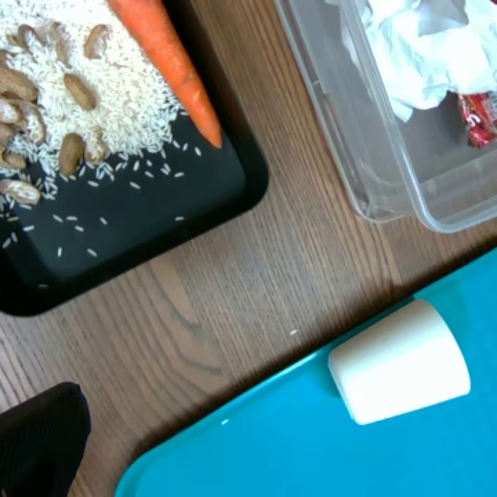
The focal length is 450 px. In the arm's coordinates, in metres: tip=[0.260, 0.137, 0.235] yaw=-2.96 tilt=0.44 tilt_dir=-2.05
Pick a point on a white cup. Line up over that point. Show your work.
White cup: pixel (398, 366)
Going straight down, the gripper lands at: (207, 260)
Error right in the picture ≈ 0.128 m
Error up in the picture ≈ -0.073 m
Picture right, in the arm's axes = (cos(yaw), sin(yaw)) = (cos(-2.96), sin(-2.96)) = (-0.984, -0.181)
Picture up, in the arm's axes = (-sin(yaw), cos(yaw)) = (0.181, -0.984)
Move = error right · picture right + error up · picture up = 0.128 · (-0.984, -0.181) + (-0.073) · (0.181, -0.984) = (-0.139, 0.049) m
Target = tip + move = (0.260, 0.137) + (-0.139, 0.049) = (0.121, 0.186) m
Length of the move = √((-0.139)² + 0.049²) = 0.147 m
Lined up before moving (within 0.02 m)? 0.147 ≥ 0.02, so no
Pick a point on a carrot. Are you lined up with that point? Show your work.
Carrot: pixel (137, 20)
Going straight down, the gripper lands at: (207, 260)
Error right in the picture ≈ -0.042 m
Error up in the picture ≈ 0.153 m
Picture right, in the arm's axes = (cos(yaw), sin(yaw)) = (cos(-2.96), sin(-2.96)) = (-0.984, -0.181)
Picture up, in the arm's axes = (-sin(yaw), cos(yaw)) = (0.181, -0.984)
Move = error right · picture right + error up · picture up = -0.042 · (-0.984, -0.181) + 0.153 · (0.181, -0.984) = (0.069, -0.143) m
Target = tip + move = (0.260, 0.137) + (0.069, -0.143) = (0.329, -0.006) m
Length of the move = √(0.069² + (-0.143)²) = 0.159 m
Lined up (within 0.02 m)? 0.159 ≥ 0.02, so no
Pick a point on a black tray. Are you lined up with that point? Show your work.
Black tray: pixel (26, 278)
Going straight down, the gripper lands at: (207, 260)
Error right in the picture ≈ -0.120 m
Error up in the picture ≈ -0.009 m
Picture right, in the arm's axes = (cos(yaw), sin(yaw)) = (cos(-2.96), sin(-2.96)) = (-0.984, -0.181)
Picture up, in the arm's axes = (-sin(yaw), cos(yaw)) = (0.181, -0.984)
Move = error right · picture right + error up · picture up = -0.120 · (-0.984, -0.181) + (-0.009) · (0.181, -0.984) = (0.116, 0.031) m
Target = tip + move = (0.260, 0.137) + (0.116, 0.031) = (0.376, 0.168) m
Length of the move = √(0.116² + 0.031²) = 0.120 m
Lined up (within 0.02 m)? 0.120 ≥ 0.02, so no
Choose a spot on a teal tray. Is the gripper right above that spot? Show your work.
Teal tray: pixel (280, 443)
Going straight down, the gripper lands at: (207, 260)
Error right in the picture ≈ 0.056 m
Error up in the picture ≈ -0.151 m
Picture right, in the arm's axes = (cos(yaw), sin(yaw)) = (cos(-2.96), sin(-2.96)) = (-0.984, -0.181)
Picture up, in the arm's axes = (-sin(yaw), cos(yaw)) = (0.181, -0.984)
Move = error right · picture right + error up · picture up = 0.056 · (-0.984, -0.181) + (-0.151) · (0.181, -0.984) = (-0.082, 0.138) m
Target = tip + move = (0.260, 0.137) + (-0.082, 0.138) = (0.178, 0.275) m
Length of the move = √((-0.082)² + 0.138²) = 0.161 m
Lined up (within 0.02 m)? 0.161 ≥ 0.02, so no
